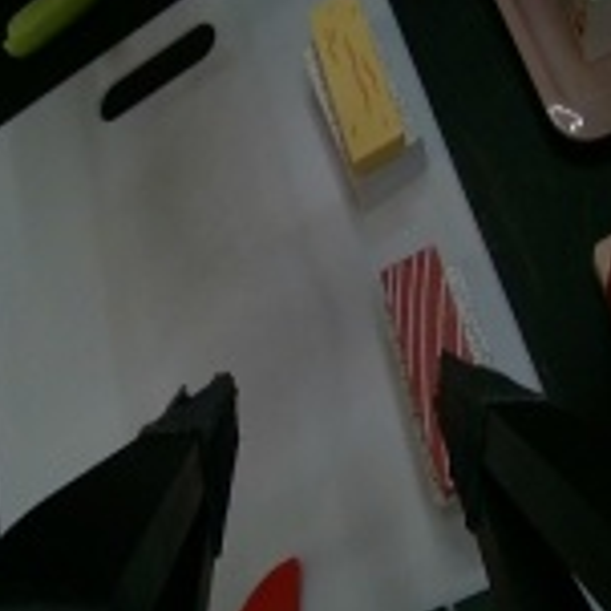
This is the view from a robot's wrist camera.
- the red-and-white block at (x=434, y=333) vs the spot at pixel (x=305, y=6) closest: red-and-white block at (x=434, y=333)
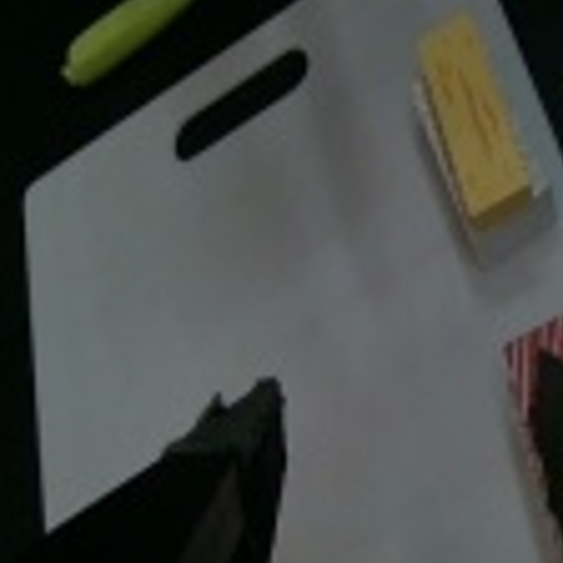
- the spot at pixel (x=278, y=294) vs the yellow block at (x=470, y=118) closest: yellow block at (x=470, y=118)
